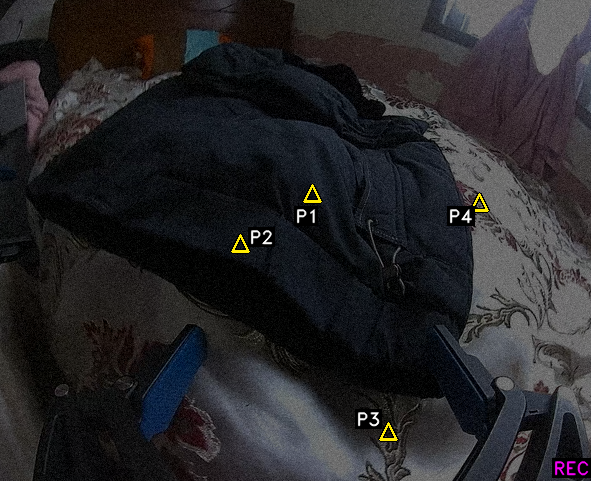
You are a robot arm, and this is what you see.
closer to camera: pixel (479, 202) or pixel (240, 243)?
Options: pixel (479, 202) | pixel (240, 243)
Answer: pixel (240, 243)
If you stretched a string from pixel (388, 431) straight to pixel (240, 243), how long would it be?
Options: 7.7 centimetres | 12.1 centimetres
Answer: 12.1 centimetres
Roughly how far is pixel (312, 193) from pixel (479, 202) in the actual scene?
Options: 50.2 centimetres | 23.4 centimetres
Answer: 23.4 centimetres
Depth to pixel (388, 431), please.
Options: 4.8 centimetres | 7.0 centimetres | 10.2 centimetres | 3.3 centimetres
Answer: 10.2 centimetres
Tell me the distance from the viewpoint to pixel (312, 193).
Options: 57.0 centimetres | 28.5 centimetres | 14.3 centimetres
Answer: 14.3 centimetres
